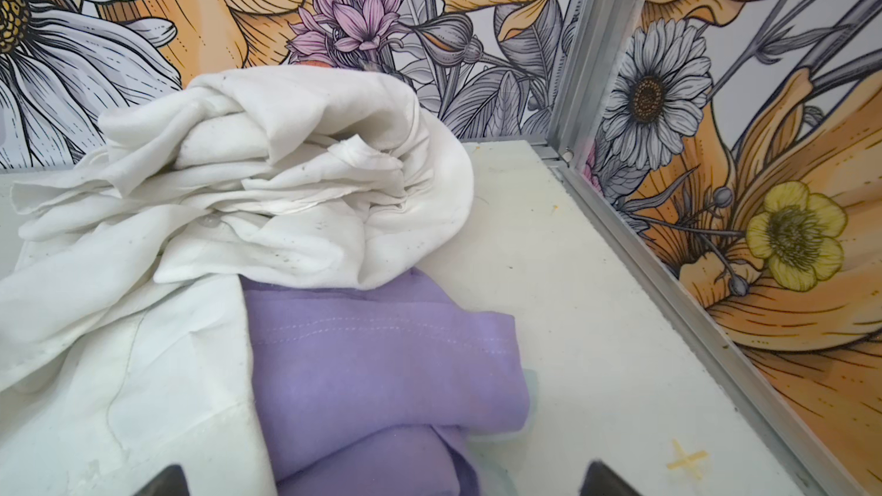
distance from fingertips to the cloth located at (381, 375): 6.6 cm
